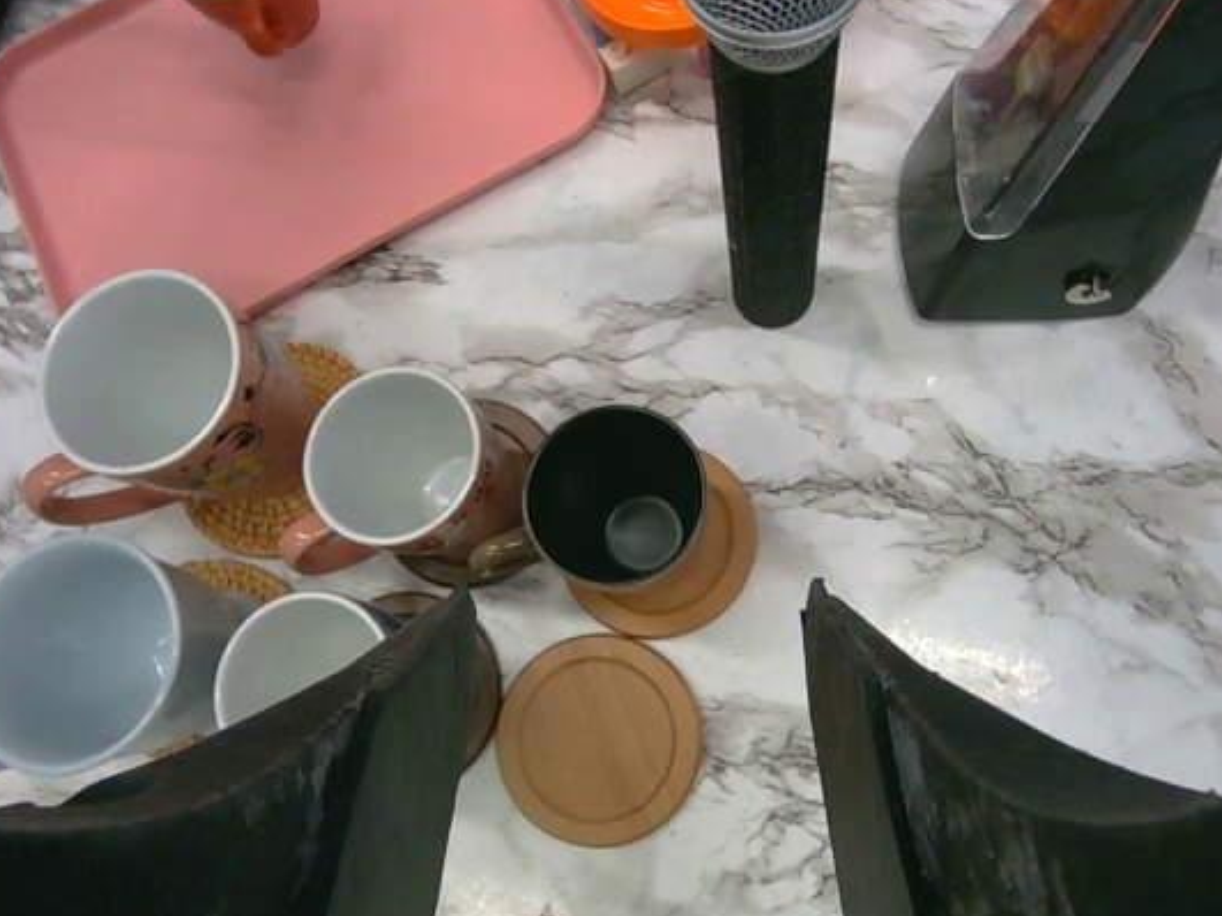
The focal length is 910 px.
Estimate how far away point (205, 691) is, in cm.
34.7
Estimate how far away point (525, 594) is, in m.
0.415
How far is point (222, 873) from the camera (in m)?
0.066
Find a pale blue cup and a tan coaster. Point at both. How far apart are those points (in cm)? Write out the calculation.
Pale blue cup: at (95, 640), depth ≈ 36.6 cm
Tan coaster: at (601, 744), depth ≈ 39.2 cm
Offset in the image plane ≈ 21.1 cm
Depth offset = 39.2 − 36.6 = 2.6 cm
Straight-line distance = √(offset in the image plane² + depth offset²) = √(21.1² + 2.6²) = 21.3 cm
